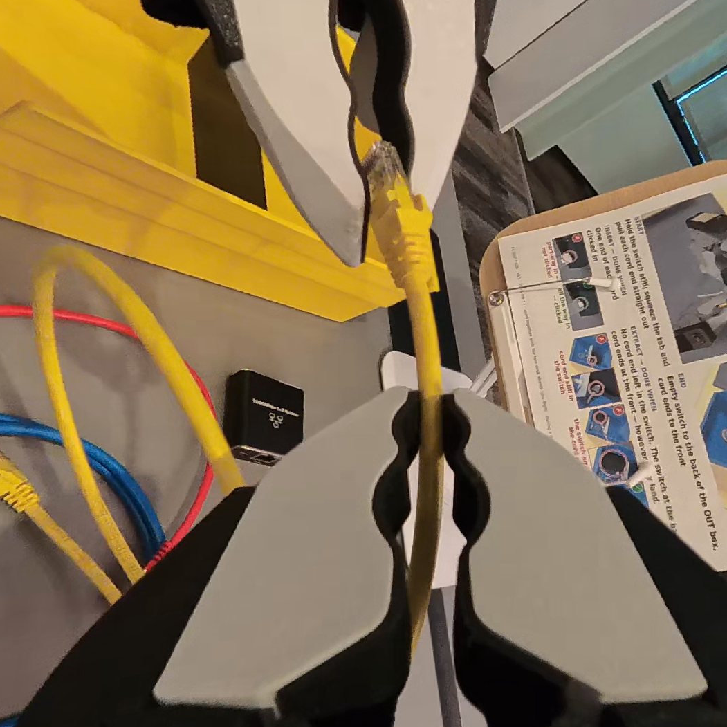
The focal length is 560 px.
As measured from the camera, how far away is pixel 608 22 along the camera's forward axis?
9.966ft

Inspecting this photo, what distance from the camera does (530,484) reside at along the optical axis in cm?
9.1

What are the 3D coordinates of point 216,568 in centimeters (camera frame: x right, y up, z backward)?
(-2.1, -3.1, -8.1)

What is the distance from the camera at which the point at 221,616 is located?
73 millimetres

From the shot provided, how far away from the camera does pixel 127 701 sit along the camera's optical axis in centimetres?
6.3

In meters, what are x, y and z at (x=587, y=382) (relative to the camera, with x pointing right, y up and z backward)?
(0.169, -0.018, -0.397)

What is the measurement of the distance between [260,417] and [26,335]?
133 mm

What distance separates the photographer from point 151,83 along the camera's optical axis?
458 mm

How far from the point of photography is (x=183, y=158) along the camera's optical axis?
45.3 centimetres

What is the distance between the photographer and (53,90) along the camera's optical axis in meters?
0.399

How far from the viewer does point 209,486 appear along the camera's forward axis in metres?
0.364

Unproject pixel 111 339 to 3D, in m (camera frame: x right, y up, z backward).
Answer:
(-0.145, 0.008, -0.359)

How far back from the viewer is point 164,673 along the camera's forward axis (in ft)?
0.217
